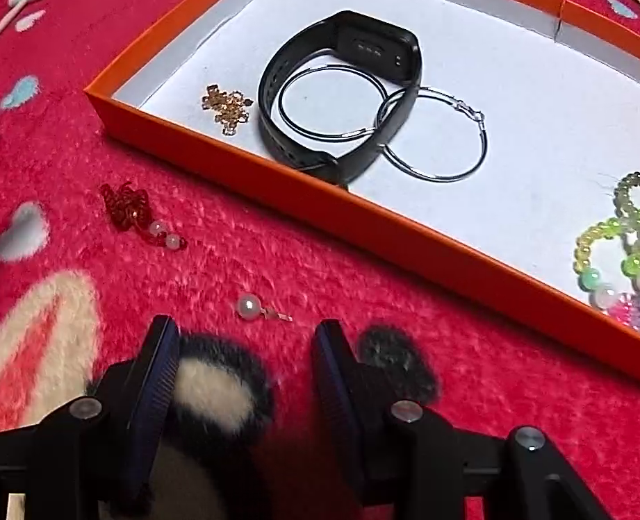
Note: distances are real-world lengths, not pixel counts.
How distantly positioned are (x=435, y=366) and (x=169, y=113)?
0.506 feet

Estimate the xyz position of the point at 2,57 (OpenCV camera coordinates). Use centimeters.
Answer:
(-23.3, -14.9, 22.7)

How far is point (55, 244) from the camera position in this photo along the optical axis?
14.9 centimetres

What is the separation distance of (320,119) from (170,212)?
74mm

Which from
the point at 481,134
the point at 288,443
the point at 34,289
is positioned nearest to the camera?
the point at 288,443

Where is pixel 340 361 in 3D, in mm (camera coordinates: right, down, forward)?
(6, 25, 105)

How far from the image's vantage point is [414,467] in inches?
2.73

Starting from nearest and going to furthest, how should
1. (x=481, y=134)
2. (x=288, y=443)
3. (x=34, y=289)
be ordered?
(x=288, y=443), (x=34, y=289), (x=481, y=134)

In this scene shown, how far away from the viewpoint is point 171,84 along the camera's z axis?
0.616 ft

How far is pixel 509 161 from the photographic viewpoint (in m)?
0.165

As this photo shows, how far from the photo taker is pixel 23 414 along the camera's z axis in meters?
0.116

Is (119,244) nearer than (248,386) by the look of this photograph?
No

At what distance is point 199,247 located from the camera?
15.0cm

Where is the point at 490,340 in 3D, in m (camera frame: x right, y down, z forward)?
(0.059, 0.028, 0.136)

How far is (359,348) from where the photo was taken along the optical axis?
0.134 meters

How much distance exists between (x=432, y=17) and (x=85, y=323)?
0.770 ft

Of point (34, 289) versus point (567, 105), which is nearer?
point (34, 289)

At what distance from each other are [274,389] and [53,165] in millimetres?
146

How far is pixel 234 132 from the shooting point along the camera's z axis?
0.565 feet

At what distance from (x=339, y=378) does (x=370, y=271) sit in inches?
2.11

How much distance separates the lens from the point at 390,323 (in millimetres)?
138

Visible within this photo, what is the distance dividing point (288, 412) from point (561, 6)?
251 millimetres

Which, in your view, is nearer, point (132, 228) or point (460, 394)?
point (460, 394)
